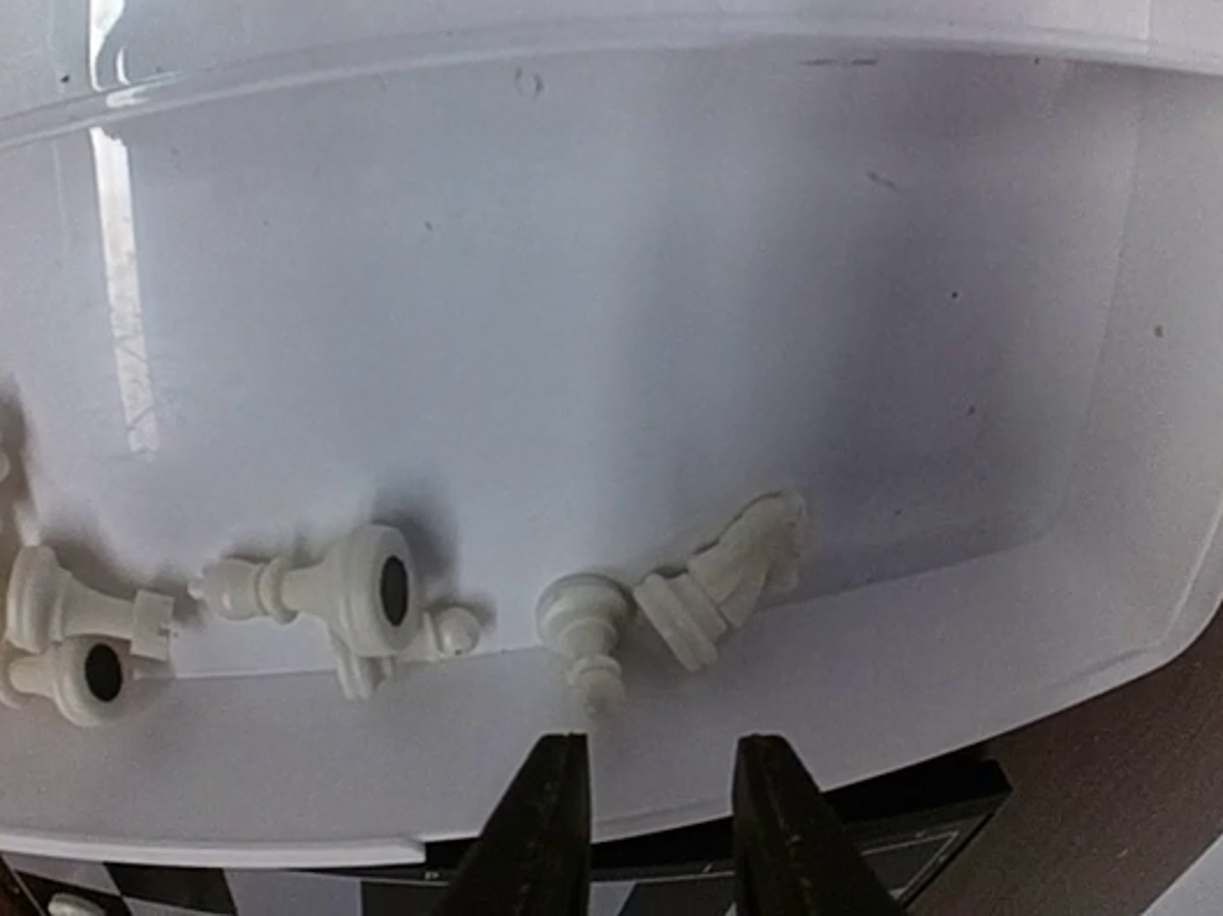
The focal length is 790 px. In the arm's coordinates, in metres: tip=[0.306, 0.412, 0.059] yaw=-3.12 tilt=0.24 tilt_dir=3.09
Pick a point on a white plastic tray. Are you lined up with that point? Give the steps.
White plastic tray: at (532, 186)
Where the gripper would land: (608, 601)
Offset right in the picture ≈ -0.007 m
Offset up in the picture ≈ 0.067 m
Picture right, in the arm's axes = (cos(yaw), sin(yaw)) = (cos(-3.12), sin(-3.12)) = (-1.000, -0.022)
Picture up, in the arm's axes = (-sin(yaw), cos(yaw)) = (0.022, -1.000)
Move = offset right * picture right + offset up * picture up = -0.007 * (-1.000, -0.022) + 0.067 * (0.022, -1.000) = (0.008, -0.067) m
Goal = tip + move = (0.306, 0.412) + (0.008, -0.067) = (0.314, 0.345) m
Length of the move = sqrt(0.008^2 + (-0.067)^2) = 0.067 m
Lined up (within 0.02 m)? 0.067 >= 0.02, so no
